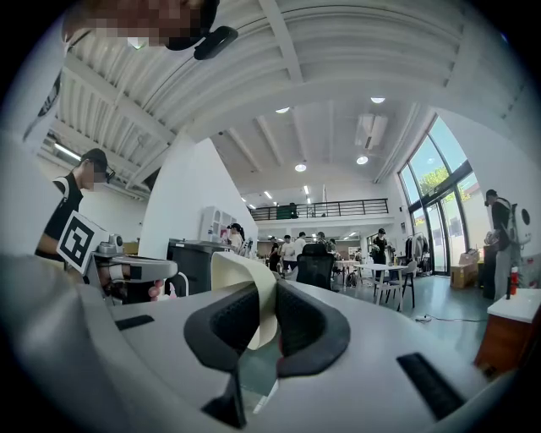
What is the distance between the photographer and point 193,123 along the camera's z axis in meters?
1.284

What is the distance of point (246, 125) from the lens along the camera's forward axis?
4.412 m

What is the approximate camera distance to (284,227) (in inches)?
241.20

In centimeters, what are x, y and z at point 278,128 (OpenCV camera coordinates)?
(27.7, -365.2, 457.8)

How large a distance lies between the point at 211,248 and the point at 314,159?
6.309 meters

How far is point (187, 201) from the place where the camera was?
2131 millimetres

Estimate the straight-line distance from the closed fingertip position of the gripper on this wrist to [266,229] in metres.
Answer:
6.315

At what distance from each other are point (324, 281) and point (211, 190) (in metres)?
2.836

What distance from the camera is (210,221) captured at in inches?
96.32

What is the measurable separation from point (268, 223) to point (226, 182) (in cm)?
348.3

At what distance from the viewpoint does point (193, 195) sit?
226.7 centimetres

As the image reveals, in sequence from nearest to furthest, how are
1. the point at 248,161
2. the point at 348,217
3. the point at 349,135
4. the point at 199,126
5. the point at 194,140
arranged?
the point at 199,126, the point at 194,140, the point at 349,135, the point at 348,217, the point at 248,161

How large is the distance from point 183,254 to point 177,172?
3.024ft

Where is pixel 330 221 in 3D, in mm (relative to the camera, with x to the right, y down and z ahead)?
(2697, 177, 5574)

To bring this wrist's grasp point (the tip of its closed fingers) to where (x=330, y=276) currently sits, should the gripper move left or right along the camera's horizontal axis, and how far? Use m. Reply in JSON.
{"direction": "right", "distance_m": 0.740}

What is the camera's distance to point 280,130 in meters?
4.693

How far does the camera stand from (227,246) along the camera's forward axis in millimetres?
1416

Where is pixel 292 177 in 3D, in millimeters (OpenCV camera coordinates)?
(1047, -2072, 6343)

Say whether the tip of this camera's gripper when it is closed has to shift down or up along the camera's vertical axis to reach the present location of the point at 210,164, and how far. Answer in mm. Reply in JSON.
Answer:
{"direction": "up", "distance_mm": 1320}

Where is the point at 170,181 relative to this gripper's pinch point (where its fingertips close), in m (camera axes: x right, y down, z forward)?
(-1.111, -0.449, 1.051)

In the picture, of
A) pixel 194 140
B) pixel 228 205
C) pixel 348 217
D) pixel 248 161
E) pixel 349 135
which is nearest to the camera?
pixel 194 140

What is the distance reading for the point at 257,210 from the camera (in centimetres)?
684.7

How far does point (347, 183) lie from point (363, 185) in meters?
0.839

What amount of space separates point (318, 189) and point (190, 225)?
19.801ft

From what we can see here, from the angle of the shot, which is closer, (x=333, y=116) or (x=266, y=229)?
(x=333, y=116)

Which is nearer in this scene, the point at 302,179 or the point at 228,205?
the point at 228,205

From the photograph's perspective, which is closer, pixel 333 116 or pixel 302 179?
pixel 333 116
